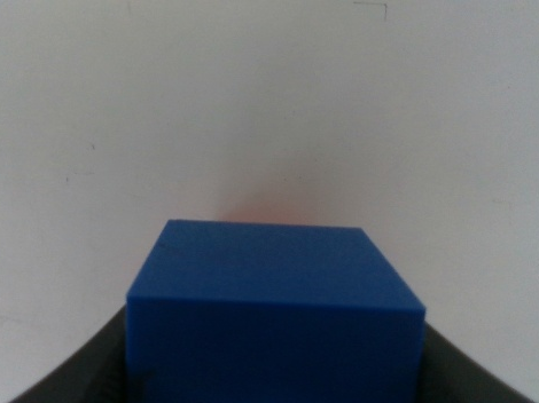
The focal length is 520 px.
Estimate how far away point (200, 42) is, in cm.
22.7
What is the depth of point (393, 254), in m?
0.23
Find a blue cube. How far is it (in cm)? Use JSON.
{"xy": [274, 315], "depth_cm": 9.9}
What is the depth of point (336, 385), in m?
0.10
